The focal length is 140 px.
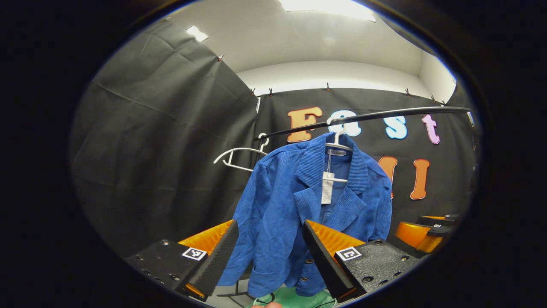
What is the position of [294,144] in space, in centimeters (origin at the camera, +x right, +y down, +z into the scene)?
(5.6, -3.2, 34.2)

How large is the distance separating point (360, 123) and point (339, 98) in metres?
0.29

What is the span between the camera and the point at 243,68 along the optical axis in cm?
172.0

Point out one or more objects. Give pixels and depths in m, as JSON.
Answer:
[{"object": "paper tag", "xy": [327, 193], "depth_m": 0.309}]

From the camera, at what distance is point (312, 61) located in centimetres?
145.3

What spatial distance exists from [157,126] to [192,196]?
1.487ft

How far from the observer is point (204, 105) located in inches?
26.10

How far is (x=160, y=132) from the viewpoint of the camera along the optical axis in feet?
1.48

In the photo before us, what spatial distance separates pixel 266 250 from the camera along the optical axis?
24.8cm

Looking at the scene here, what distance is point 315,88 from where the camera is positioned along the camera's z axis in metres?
0.98

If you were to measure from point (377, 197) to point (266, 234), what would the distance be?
0.930ft

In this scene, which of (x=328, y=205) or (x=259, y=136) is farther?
(x=259, y=136)

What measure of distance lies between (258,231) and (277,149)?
0.788 ft

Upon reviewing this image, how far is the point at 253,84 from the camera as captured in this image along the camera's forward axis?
1.68 m

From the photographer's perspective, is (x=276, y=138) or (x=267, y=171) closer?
(x=267, y=171)

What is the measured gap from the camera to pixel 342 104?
2.820 feet

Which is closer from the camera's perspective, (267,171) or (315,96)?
(267,171)

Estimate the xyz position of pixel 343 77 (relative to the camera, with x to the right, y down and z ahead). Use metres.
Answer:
(0.853, -1.071, 1.233)
